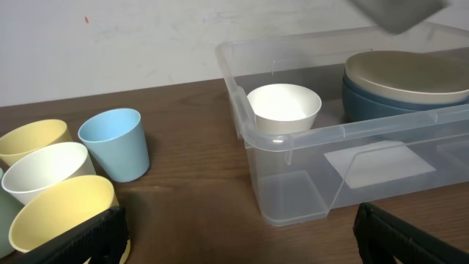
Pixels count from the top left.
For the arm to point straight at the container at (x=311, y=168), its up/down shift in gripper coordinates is 4.9 centimeters down.
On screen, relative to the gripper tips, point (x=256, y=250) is lower.
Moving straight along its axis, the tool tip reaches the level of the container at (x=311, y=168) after 10.5 centimeters.
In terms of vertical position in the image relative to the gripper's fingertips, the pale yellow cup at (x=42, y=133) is further up.
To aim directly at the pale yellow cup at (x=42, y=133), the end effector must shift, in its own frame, down.
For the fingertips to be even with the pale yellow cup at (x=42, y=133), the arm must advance 21.6 centimeters.
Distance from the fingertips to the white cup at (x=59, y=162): 28.3 centimeters.
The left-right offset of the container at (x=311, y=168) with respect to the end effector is 6.8 centimeters to the right.
